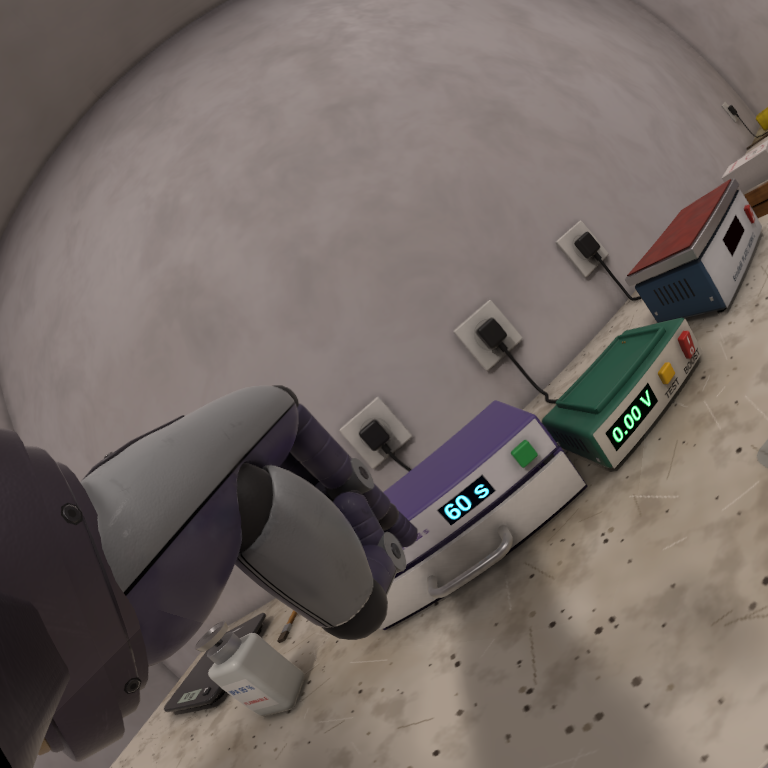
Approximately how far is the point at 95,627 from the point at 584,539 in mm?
248

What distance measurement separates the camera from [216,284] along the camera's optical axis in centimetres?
54.5

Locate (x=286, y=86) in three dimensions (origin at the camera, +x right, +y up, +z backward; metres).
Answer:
(-0.227, 0.694, -0.536)

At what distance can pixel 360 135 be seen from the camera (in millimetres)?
527

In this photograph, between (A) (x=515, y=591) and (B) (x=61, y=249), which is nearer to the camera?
(A) (x=515, y=591)

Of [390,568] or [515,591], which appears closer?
[390,568]

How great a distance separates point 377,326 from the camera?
0.529 m

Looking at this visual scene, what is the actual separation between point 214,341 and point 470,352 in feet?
1.458

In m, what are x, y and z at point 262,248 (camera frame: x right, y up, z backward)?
(-0.218, 0.243, -0.540)

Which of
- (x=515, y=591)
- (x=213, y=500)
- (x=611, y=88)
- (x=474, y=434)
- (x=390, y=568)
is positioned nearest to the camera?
(x=213, y=500)

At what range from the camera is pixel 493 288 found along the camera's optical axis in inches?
20.37

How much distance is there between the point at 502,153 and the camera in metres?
0.512

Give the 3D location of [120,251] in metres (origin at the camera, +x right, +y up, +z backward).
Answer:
(-0.611, 0.307, -0.561)

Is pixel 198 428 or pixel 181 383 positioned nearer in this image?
pixel 198 428

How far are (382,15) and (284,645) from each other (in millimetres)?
1393

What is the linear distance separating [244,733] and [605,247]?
0.884m

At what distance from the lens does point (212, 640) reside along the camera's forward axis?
0.672 feet

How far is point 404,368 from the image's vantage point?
1.729ft

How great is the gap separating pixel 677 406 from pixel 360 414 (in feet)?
1.402

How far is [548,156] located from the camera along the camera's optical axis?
506 millimetres

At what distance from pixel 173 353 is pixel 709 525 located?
0.741 m

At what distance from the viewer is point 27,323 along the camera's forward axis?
59.0 centimetres

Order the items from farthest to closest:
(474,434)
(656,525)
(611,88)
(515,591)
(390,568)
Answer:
(611,88) > (474,434) > (515,591) > (656,525) > (390,568)
